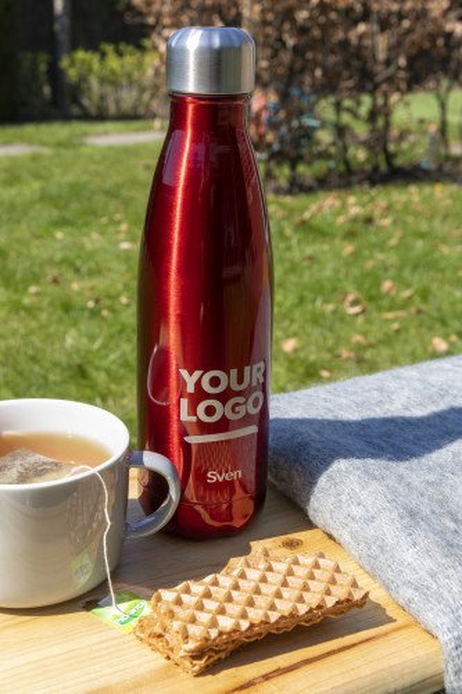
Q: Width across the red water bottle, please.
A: 67 millimetres
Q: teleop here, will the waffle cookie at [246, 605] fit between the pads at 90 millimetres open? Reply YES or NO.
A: YES
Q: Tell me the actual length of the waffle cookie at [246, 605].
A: 108 millimetres
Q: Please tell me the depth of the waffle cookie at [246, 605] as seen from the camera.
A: 778 millimetres
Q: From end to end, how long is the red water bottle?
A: 264 millimetres
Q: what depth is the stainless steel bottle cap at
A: 783 millimetres
